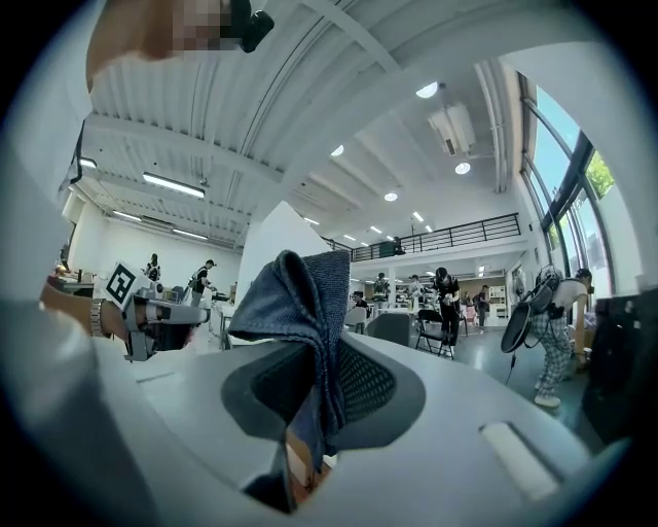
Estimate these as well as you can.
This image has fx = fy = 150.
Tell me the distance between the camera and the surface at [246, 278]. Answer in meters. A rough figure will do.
About 3.1 meters.
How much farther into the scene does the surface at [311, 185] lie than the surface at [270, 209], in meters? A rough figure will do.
About 4.2 meters.
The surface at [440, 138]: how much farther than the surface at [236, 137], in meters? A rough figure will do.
About 1.7 meters.
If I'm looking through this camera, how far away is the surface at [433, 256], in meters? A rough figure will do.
About 5.2 meters.
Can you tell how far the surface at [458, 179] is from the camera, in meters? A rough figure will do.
About 4.7 meters.
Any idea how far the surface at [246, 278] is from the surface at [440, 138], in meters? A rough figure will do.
About 6.2 meters.
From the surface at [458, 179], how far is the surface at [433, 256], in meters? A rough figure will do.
About 3.3 meters.
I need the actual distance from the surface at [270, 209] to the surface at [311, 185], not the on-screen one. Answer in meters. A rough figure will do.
About 4.9 meters.
